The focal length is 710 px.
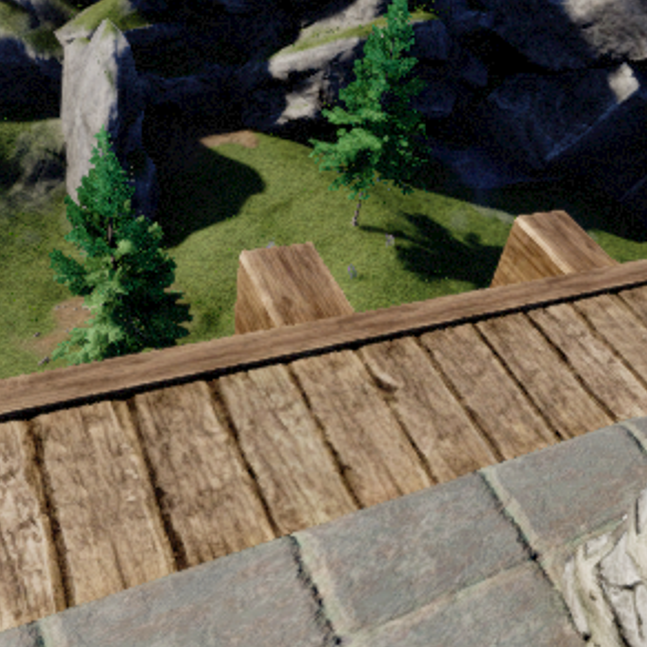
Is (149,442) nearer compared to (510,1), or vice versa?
(149,442)

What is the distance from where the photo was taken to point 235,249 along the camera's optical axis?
32797 mm

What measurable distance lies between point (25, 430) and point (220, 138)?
37.2 meters

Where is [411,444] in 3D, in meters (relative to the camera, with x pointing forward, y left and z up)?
(2.01, -0.26, -0.35)

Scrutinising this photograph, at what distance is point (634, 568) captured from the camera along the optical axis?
4.41 ft

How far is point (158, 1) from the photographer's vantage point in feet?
123

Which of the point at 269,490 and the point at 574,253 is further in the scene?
the point at 574,253

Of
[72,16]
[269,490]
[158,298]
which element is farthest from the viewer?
[72,16]

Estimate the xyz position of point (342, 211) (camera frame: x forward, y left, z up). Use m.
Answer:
(33.36, -1.12, 5.21)

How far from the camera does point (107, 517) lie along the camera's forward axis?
175 cm

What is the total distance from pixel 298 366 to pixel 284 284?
1.53 feet

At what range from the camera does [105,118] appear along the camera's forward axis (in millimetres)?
32043

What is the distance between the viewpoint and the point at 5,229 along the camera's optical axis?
34.8 metres

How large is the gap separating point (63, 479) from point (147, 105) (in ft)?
130

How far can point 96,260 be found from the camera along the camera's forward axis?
2168 centimetres

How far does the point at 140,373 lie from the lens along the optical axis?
6.69ft

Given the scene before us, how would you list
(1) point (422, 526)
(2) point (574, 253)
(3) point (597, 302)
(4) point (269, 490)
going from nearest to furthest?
(1) point (422, 526), (4) point (269, 490), (3) point (597, 302), (2) point (574, 253)

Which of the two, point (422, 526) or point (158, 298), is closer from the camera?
point (422, 526)

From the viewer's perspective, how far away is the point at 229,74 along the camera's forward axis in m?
38.9

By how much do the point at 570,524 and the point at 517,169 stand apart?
1573 inches

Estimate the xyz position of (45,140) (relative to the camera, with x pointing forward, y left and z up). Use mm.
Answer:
(36967, 13111, 8873)

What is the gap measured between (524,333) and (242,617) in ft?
4.52

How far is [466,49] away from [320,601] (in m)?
37.5
